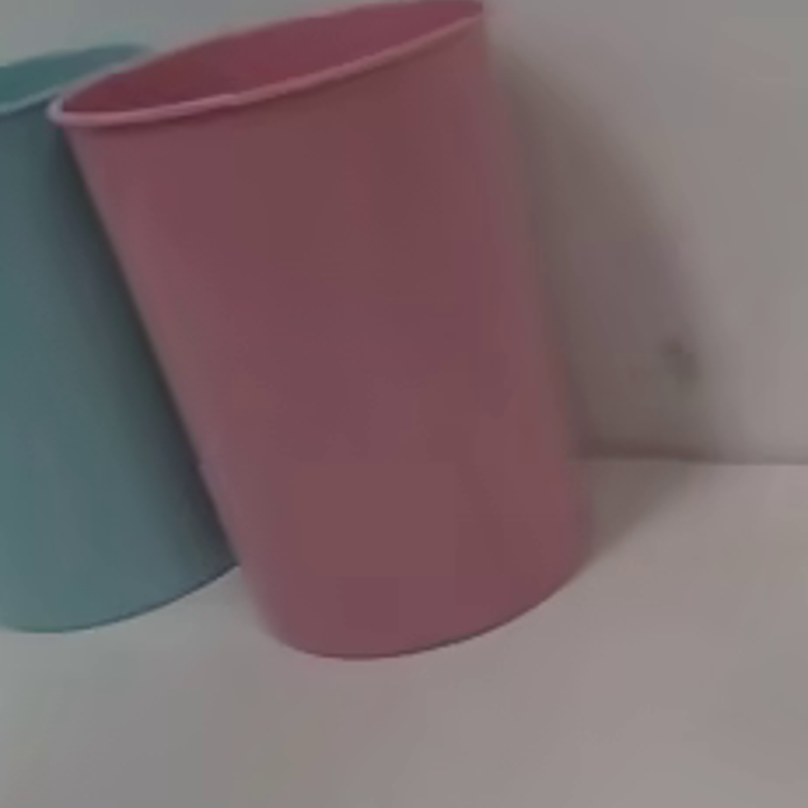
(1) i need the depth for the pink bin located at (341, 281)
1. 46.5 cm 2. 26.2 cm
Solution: 1. 46.5 cm
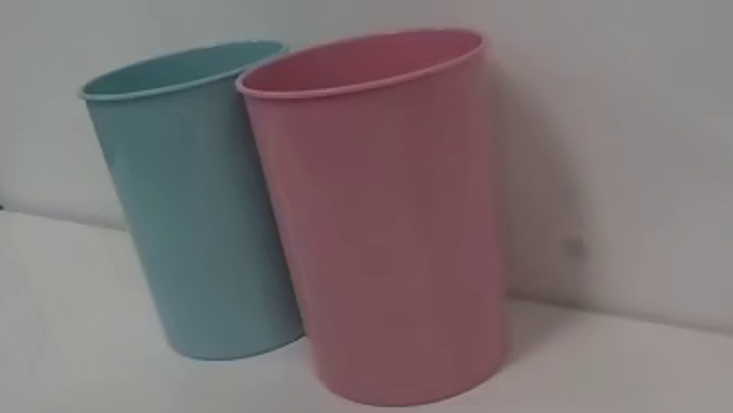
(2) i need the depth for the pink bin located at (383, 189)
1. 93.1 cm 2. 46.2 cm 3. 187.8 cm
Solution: 2. 46.2 cm
